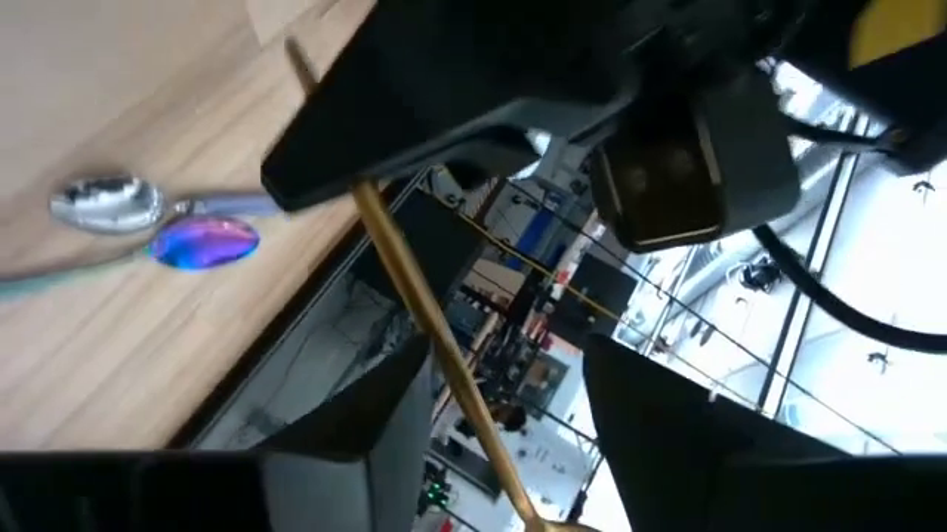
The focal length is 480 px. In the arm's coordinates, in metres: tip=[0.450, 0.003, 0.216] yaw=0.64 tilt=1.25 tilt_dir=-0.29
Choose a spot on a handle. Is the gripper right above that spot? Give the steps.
Handle: pixel (422, 318)
Where the gripper would land: (421, 297)
Offset right in the picture: about -0.003 m
Offset up in the picture: about -0.003 m
Picture right, in the arm's axes = (cos(yaw), sin(yaw)) = (cos(0.64), sin(0.64)) = (0.802, 0.597)
Picture up, in the arm's axes = (-sin(yaw), cos(yaw)) = (-0.597, 0.802)
Move = offset right * picture right + offset up * picture up = -0.003 * (0.802, 0.597) + (-0.003) * (-0.597, 0.802) = (-0.001, -0.004) m
Target = tip + move = (0.450, 0.003) + (-0.001, -0.004) = (0.449, -0.001) m
Length of the move = sqrt((-0.001)^2 + (-0.004)^2) = 0.004 m
Lined up (within 0.02 m)? 0.004 < 0.02, so yes
